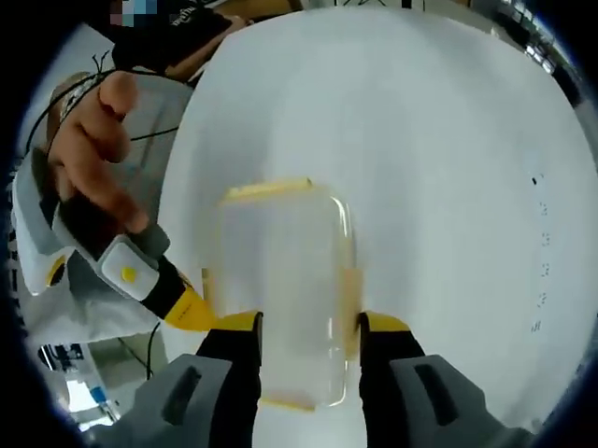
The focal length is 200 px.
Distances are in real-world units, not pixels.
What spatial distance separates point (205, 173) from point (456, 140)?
1.086ft

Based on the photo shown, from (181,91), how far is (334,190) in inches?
15.71

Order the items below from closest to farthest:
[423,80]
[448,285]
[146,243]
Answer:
[146,243] < [448,285] < [423,80]

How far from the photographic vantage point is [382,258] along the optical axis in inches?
7.03

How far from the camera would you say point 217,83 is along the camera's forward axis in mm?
278

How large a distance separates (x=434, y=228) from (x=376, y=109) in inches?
5.97

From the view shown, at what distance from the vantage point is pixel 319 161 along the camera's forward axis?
0.674 feet

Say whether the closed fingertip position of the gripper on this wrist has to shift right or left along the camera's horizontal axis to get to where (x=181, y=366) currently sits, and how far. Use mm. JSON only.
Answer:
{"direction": "left", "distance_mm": 56}

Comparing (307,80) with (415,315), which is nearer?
(415,315)

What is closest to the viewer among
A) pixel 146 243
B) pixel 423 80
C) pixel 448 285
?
pixel 146 243

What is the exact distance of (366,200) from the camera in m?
0.189

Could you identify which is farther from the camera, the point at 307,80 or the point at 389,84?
the point at 307,80

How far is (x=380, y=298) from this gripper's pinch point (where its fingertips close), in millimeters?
77

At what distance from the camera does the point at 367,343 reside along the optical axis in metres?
0.076

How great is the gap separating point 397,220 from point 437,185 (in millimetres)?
62

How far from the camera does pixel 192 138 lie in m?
0.266

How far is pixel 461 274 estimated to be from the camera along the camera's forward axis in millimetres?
155

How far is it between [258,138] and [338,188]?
124mm

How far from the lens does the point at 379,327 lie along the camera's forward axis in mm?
84

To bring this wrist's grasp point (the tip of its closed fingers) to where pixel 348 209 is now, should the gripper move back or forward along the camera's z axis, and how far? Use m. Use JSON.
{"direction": "forward", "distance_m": 0.064}

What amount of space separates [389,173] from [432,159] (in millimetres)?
56

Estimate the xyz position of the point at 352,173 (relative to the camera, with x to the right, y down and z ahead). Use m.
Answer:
(0.047, -0.056, 0.195)

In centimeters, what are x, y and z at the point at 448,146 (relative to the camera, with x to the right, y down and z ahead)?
(16.2, -9.4, 17.1)

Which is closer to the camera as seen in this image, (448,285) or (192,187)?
(448,285)

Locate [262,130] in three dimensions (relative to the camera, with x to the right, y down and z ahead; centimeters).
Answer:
(-5.8, -12.6, 23.0)

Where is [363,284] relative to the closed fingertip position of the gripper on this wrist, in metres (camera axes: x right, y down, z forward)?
(0.043, -0.001, 0.052)

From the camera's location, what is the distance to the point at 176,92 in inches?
10.84
